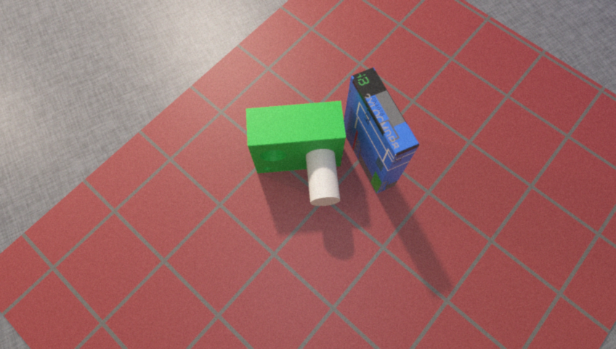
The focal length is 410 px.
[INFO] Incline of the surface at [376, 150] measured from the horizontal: 90 degrees
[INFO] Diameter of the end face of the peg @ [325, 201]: 2 cm
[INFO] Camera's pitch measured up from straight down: 20 degrees
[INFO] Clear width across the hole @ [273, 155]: 2 cm
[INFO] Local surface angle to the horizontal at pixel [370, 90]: 0 degrees
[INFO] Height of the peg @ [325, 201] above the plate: 4 cm
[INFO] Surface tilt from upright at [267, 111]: 90 degrees
